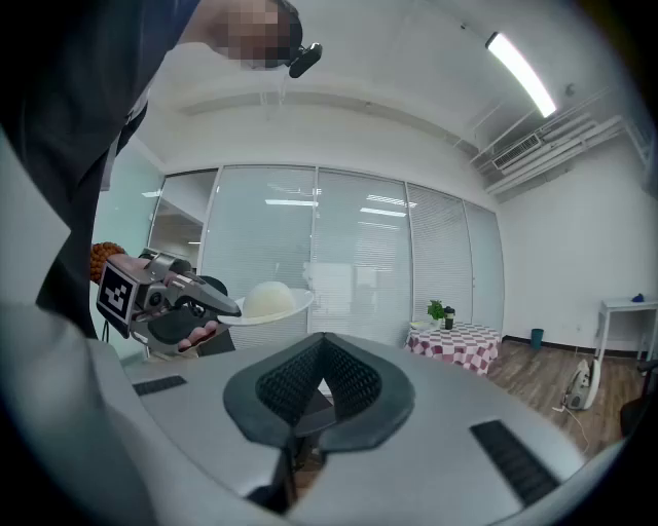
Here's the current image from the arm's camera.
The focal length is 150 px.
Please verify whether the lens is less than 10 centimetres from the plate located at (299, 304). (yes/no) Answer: no
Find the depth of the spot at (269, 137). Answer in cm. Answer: 150.3 centimetres
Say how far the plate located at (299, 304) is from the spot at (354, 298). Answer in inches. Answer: 49.2 inches
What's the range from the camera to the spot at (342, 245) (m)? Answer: 1.459 metres
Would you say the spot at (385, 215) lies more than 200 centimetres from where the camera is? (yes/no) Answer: no
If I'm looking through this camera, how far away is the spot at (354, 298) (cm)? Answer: 140.6 centimetres
